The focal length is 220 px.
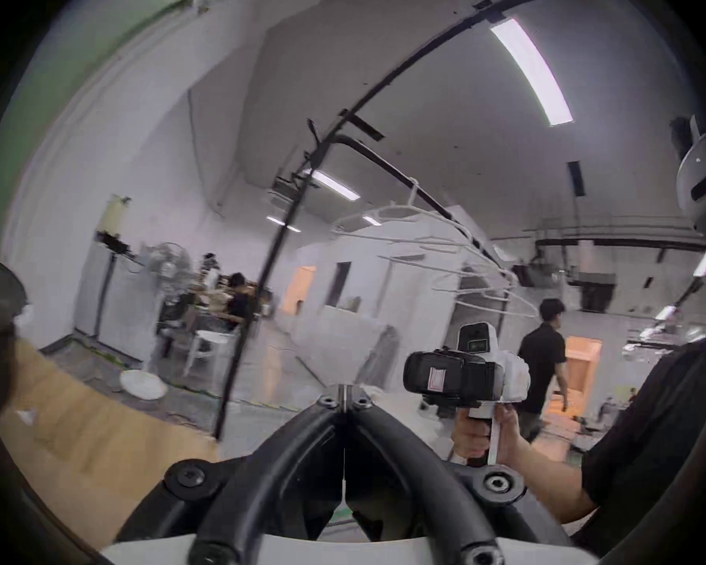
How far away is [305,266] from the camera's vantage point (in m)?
7.358

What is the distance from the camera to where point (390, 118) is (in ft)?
13.198

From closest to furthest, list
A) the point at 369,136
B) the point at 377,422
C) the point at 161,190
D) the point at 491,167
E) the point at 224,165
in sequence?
the point at 377,422 < the point at 161,190 < the point at 491,167 < the point at 369,136 < the point at 224,165

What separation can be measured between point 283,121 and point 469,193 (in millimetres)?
5284

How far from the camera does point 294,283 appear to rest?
705.7cm

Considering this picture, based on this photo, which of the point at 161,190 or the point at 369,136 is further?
the point at 369,136

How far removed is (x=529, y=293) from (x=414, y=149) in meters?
4.831

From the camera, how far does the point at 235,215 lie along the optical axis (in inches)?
298.37

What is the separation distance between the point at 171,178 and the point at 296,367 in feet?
13.708

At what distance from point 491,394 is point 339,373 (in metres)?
3.199

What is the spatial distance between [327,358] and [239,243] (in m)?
6.266

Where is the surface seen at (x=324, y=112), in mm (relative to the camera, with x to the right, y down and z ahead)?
(-646, -3995, 4232)

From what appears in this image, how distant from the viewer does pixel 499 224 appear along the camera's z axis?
552.7cm

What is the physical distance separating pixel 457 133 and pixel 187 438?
5.524 meters

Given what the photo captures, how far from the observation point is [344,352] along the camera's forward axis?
10.821 feet

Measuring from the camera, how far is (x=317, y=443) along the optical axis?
0.063 m

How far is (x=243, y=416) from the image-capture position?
149.0cm

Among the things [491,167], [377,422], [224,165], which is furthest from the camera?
[224,165]

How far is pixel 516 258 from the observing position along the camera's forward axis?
5.033 meters

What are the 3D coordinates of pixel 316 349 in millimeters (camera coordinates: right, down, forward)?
(-665, 1223, 3899)

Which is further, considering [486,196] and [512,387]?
[486,196]

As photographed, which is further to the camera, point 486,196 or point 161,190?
point 486,196

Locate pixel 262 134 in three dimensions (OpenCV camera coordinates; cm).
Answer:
(-266.8, -442.2, 537.4)
